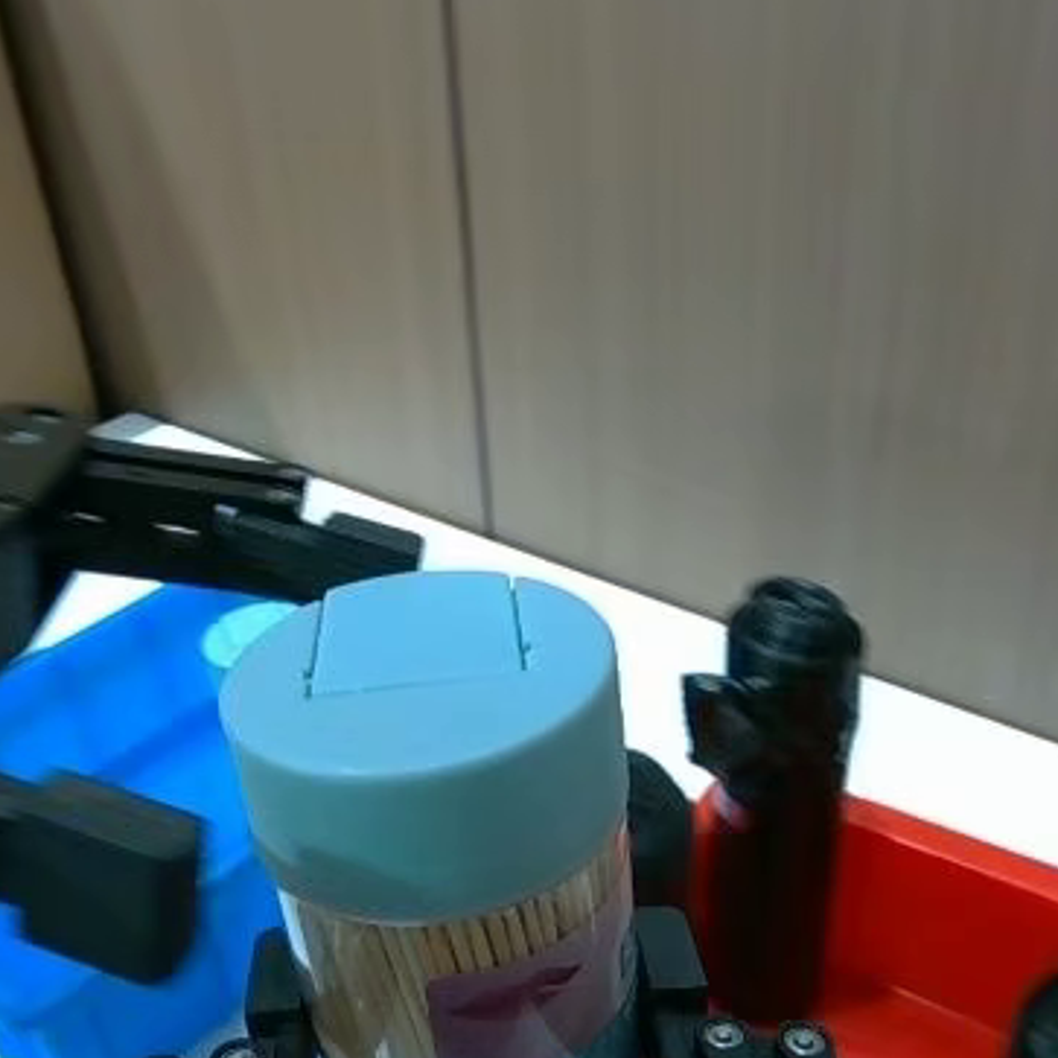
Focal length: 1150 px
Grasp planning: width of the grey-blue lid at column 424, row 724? Approximately 0.042 m.
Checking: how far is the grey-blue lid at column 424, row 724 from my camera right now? Approximately 0.120 m.
